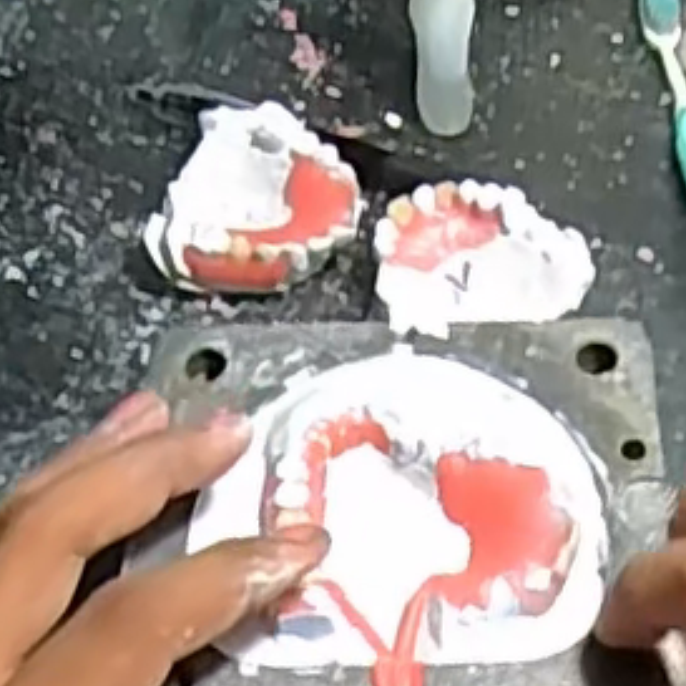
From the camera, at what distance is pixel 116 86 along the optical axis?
0.49m

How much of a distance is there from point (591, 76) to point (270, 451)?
0.684ft

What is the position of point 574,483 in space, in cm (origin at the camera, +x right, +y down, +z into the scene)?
(5.5, 3.4, 33.1)

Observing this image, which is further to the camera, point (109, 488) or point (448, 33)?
point (448, 33)

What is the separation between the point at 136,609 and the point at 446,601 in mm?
75

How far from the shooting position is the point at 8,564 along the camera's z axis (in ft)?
0.92

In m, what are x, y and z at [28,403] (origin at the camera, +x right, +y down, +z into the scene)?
(-0.088, 0.017, 0.407)

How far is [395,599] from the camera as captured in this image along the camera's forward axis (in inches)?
12.73

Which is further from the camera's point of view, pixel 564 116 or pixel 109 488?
pixel 564 116

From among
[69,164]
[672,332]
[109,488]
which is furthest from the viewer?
[69,164]

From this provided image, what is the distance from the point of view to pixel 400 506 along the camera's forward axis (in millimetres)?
340

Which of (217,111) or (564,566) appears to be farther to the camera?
(217,111)

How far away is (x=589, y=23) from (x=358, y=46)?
8.3cm

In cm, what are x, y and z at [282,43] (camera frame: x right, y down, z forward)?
(-2.1, -10.5, 50.1)

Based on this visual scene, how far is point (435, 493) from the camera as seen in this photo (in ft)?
1.11

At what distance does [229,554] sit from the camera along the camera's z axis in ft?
0.95

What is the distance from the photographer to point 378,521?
0.34 meters

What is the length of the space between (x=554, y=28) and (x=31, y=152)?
184 mm

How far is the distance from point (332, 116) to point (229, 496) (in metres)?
0.18

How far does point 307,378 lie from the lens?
358 mm

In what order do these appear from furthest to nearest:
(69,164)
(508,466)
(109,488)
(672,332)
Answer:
(69,164) > (672,332) > (508,466) > (109,488)

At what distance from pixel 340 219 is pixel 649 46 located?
142 mm

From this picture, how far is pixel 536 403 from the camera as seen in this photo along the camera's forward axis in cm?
34.8
